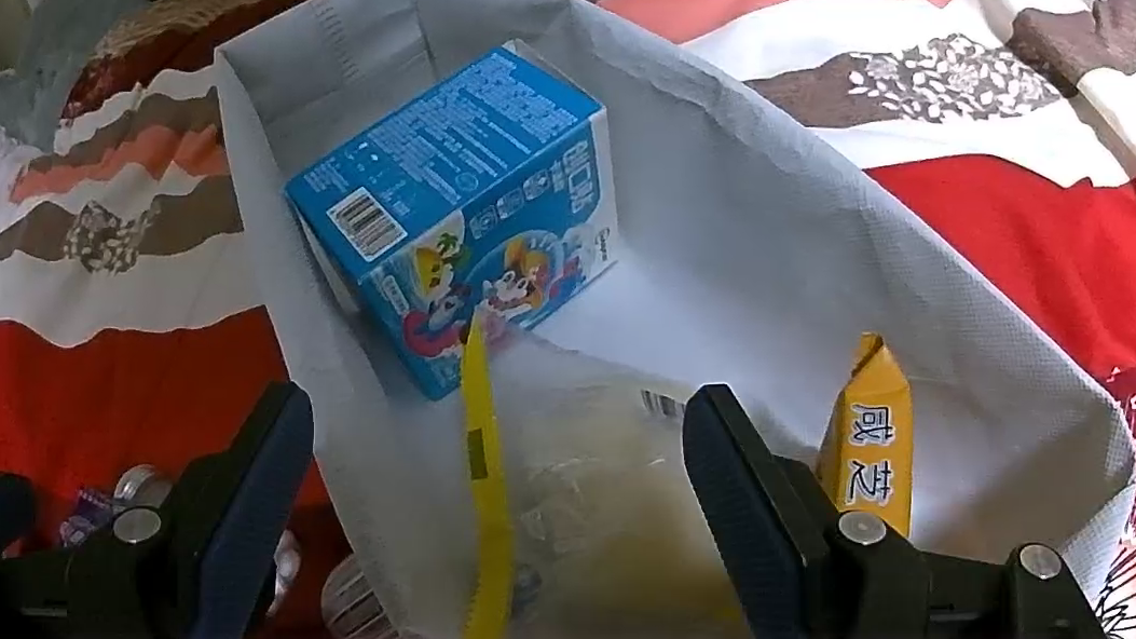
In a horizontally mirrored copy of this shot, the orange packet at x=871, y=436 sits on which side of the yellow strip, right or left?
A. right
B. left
B
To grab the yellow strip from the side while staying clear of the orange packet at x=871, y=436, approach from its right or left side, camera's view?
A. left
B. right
A
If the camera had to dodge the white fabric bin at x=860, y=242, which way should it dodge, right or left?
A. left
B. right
A
